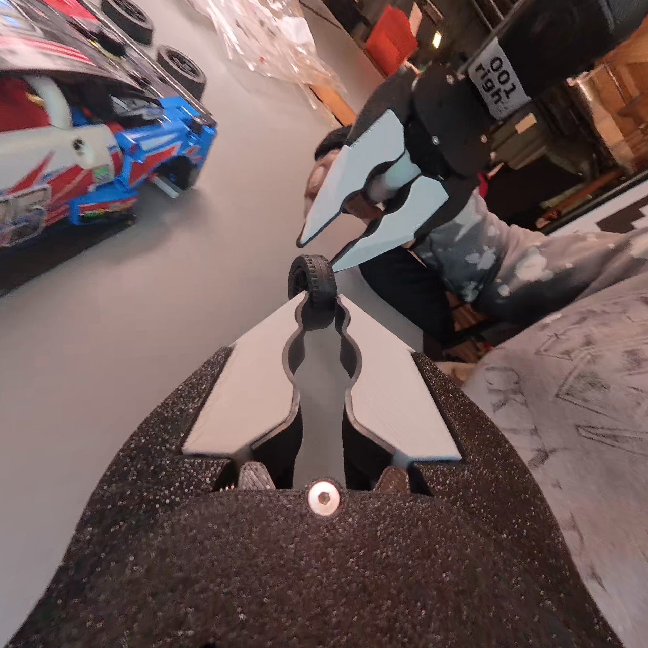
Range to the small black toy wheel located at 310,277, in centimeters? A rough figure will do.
The small black toy wheel located at 310,277 has a depth from the camera of 14 centimeters.
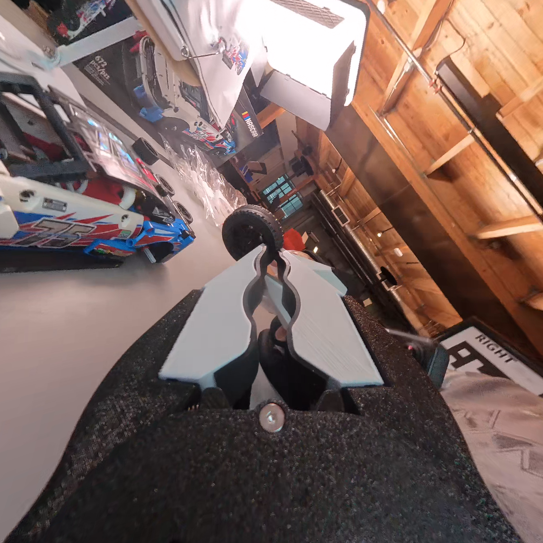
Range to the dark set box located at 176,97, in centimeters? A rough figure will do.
The dark set box located at 176,97 has a depth from the camera of 52 centimeters.
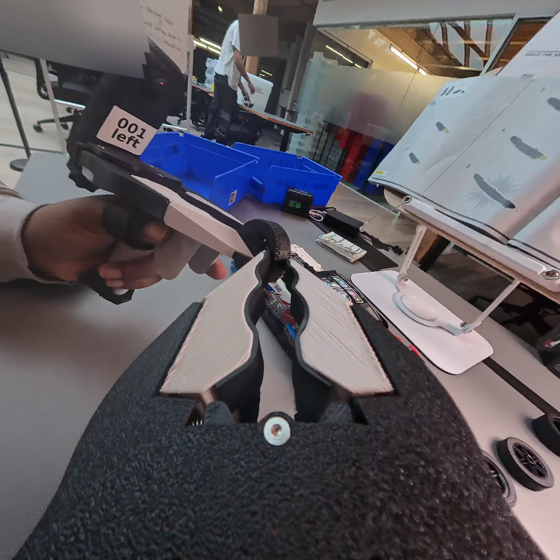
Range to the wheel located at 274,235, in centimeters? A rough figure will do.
The wheel located at 274,235 has a depth from the camera of 15 centimeters.
